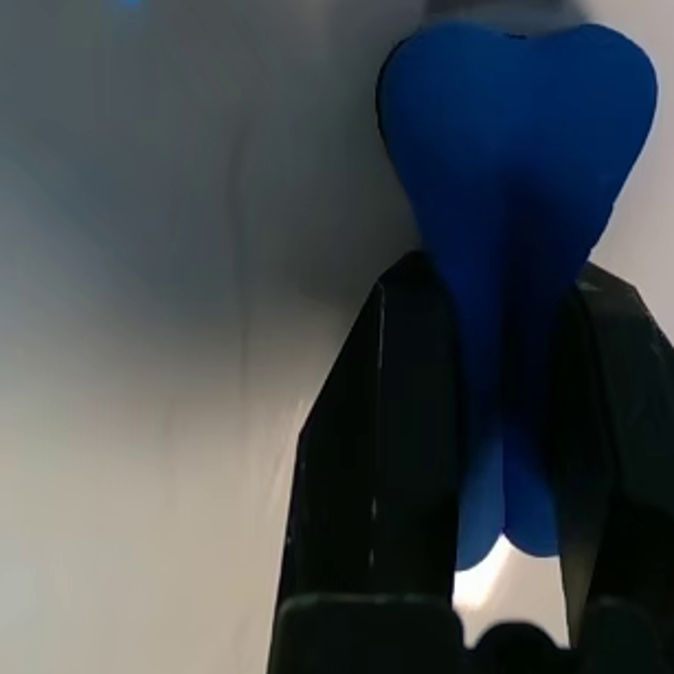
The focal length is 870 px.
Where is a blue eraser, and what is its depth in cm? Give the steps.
Location: (517, 137)
Opposite edges: (517, 34), (517, 545)
Size in the image = 545 - 34 = 511 px
Actual size ≈ 6.4 cm
Distance = focal length * actual size / size in the image = 870 * 6.4 / 511 = 10.9 cm
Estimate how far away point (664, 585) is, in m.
0.075
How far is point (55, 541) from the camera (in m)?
0.116
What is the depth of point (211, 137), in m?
0.106
